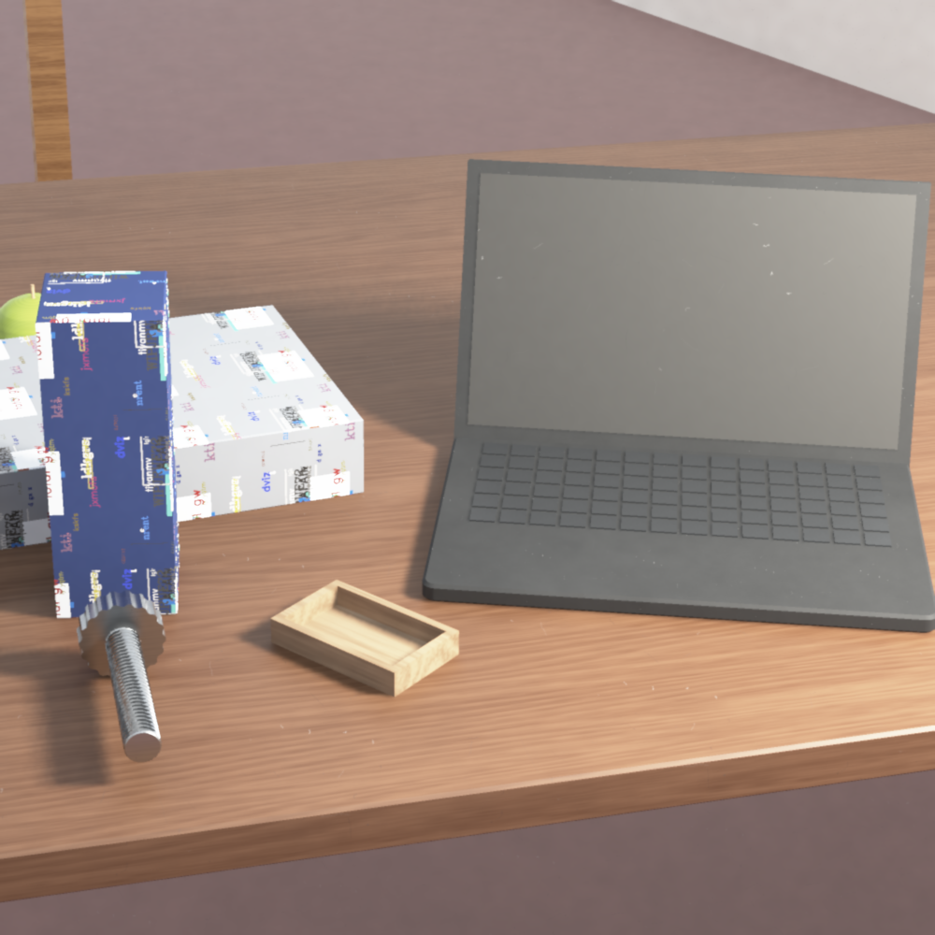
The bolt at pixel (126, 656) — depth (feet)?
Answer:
3.9 feet
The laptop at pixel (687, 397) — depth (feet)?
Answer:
4.8 feet
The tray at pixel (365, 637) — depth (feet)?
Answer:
4.2 feet
